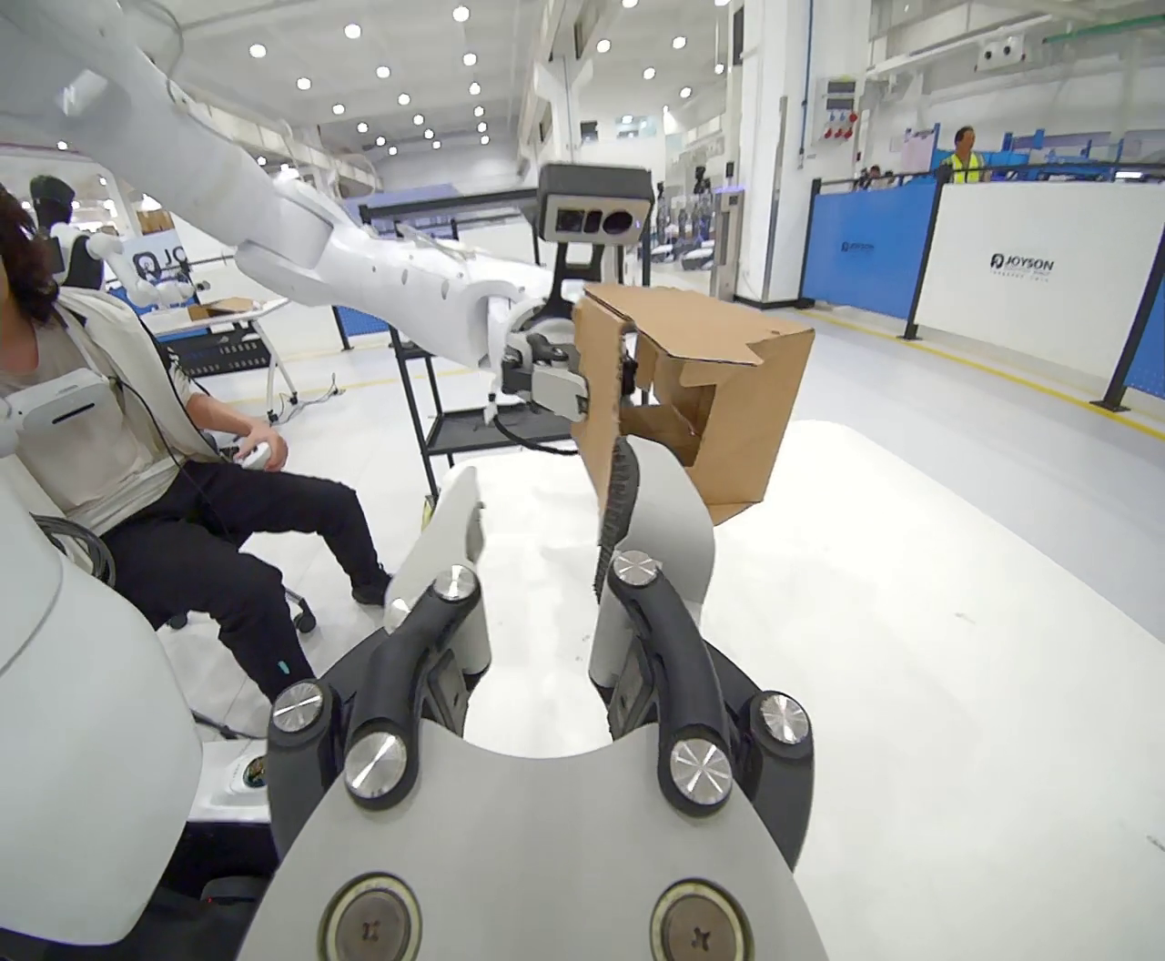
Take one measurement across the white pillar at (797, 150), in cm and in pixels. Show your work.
Actual size ≈ 87.0 cm
Opposite edges: (740, 147), (853, 153)
Size in the image = √((853 - 740)² + (153 - 147)²) = 113 px
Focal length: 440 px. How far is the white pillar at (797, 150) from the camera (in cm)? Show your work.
Distance from the camera = focal length · actual size / size in the image = 440 · 87.0 / 113 = 338.8 cm
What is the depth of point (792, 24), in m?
2.80
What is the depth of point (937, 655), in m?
0.30
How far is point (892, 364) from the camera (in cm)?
244.0
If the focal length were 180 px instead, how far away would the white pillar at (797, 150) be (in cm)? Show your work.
Distance from the camera = focal length · actual size / size in the image = 180 · 87.0 / 113 = 138.6 cm
